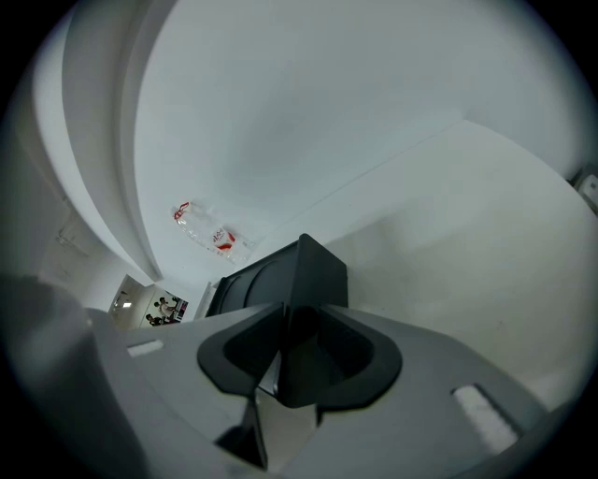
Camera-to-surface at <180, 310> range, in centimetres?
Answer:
232.4 cm.
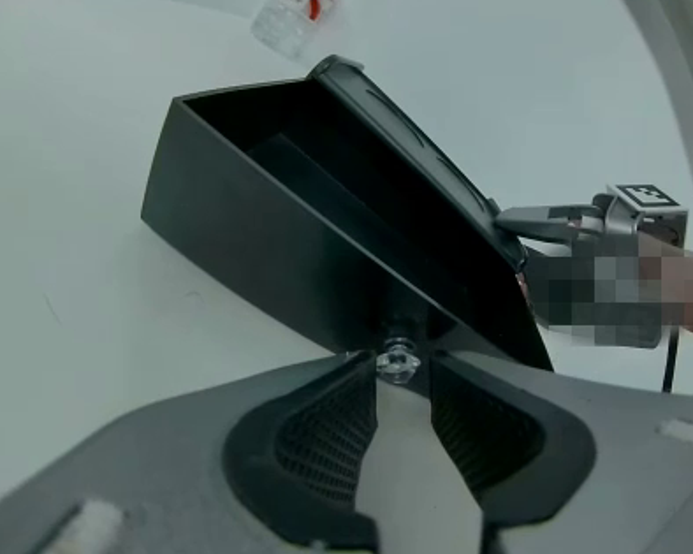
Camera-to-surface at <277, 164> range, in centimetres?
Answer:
17.7 cm.
